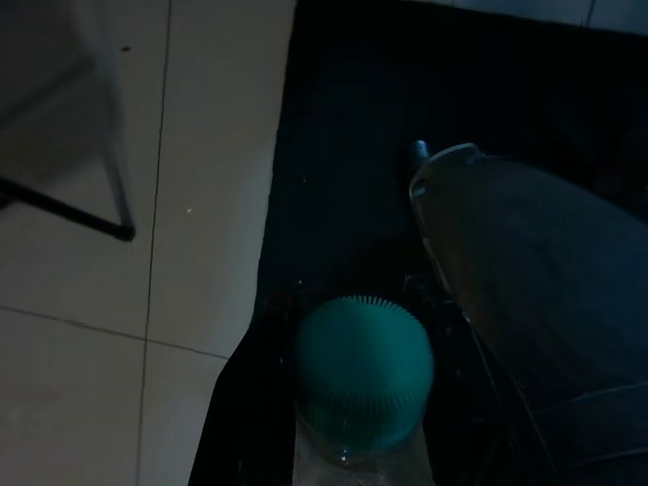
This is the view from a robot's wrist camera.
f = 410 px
- The point at (146, 381) closer than 1.2 m to the lens?
- yes
- Give the pixel coordinates of a black mat.
- (344, 122)
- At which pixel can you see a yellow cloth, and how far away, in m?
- No yellow cloth in view, so I can't say.
- How far from the ribbed green cap at (363, 380) is the point at (135, 373)? Tell me briefly.
- Best guess: 0.823 m.
